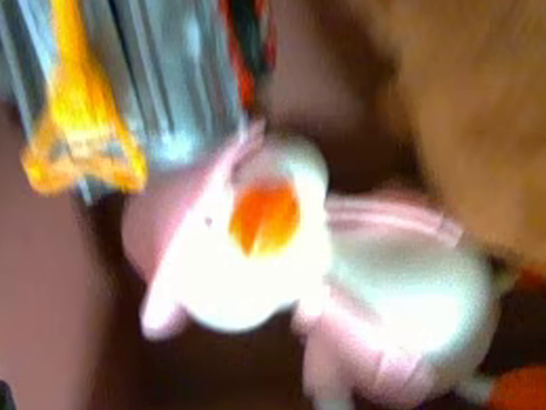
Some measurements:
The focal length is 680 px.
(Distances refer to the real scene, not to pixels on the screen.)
measured distance pixel column 257, row 171 to pixel column 502, row 85 ... 2.8 inches
larger camera distance pixel column 95, row 110 or pixel column 101, row 390 ... pixel column 101, row 390
pixel column 9, row 343 distance from lens ... 6.5 inches
distant one of pixel column 502, row 85, pixel column 339, row 76 ... pixel column 339, row 76
